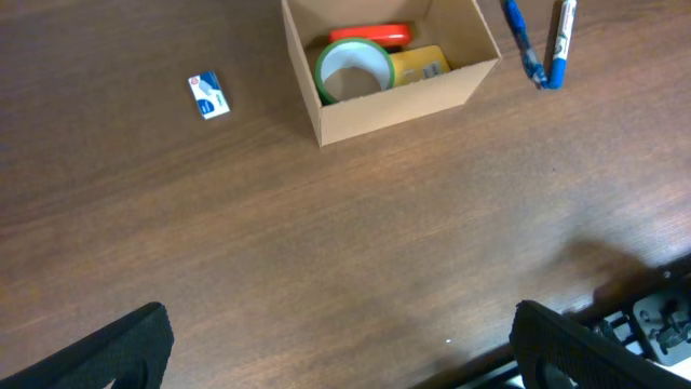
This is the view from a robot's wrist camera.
> The tape roll — depth?
0.412 m
> Looking at the picture, what's the actual width of the eraser?
0.031 m
